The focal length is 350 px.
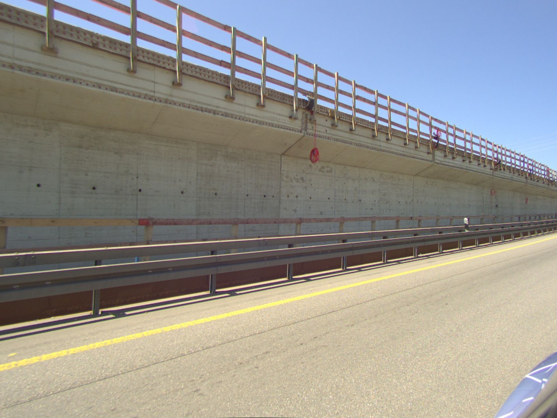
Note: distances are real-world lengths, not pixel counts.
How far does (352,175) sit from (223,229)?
699cm

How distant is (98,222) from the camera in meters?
6.54

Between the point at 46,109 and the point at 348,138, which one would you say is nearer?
the point at 46,109

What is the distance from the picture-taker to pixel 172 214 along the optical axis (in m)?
9.39

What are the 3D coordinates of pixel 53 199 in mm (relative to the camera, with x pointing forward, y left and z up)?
(7389, 4995, 200)

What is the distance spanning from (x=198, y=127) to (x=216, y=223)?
2.73 meters

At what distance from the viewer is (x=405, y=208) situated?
18.3 meters

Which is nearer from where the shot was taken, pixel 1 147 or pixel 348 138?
pixel 1 147

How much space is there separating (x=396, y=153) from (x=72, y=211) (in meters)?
13.0

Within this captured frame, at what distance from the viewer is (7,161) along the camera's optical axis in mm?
6808

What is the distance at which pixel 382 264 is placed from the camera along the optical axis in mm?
9622

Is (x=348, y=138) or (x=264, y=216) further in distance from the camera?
(x=348, y=138)

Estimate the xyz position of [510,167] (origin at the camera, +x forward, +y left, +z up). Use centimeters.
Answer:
(2782, -1795, 308)

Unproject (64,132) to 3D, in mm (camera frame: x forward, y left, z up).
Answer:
(7551, 4845, 1660)

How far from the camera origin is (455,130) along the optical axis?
20155 mm

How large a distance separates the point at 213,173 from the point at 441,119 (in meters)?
14.1

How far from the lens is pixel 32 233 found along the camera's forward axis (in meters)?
7.11

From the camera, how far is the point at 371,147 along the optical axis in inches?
559

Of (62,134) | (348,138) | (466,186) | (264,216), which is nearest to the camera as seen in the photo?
(62,134)

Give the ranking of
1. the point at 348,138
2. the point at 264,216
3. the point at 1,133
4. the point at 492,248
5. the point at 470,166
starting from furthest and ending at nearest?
the point at 470,166, the point at 492,248, the point at 348,138, the point at 264,216, the point at 1,133

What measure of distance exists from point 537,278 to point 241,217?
7583 mm

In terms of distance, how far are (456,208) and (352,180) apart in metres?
11.4

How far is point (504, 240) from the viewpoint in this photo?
18032 millimetres
